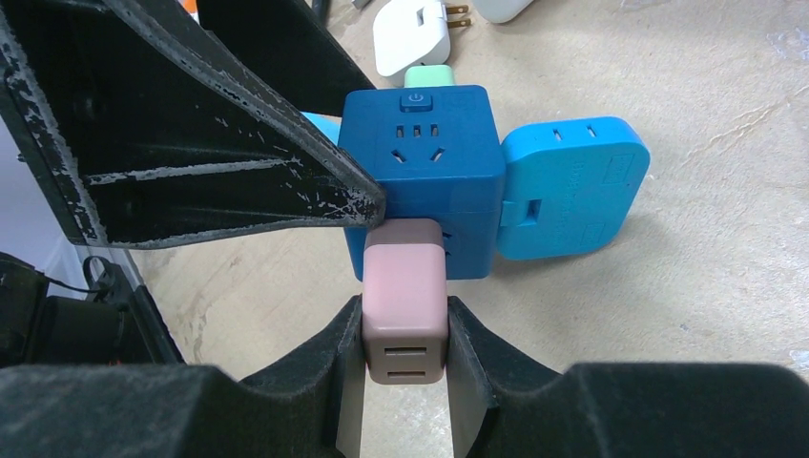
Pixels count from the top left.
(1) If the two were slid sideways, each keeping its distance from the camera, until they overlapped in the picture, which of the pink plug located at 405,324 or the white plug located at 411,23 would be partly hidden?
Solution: the white plug
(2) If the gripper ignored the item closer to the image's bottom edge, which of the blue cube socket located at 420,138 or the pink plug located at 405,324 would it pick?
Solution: the blue cube socket
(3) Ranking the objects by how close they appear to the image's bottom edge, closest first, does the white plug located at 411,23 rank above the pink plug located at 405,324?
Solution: no
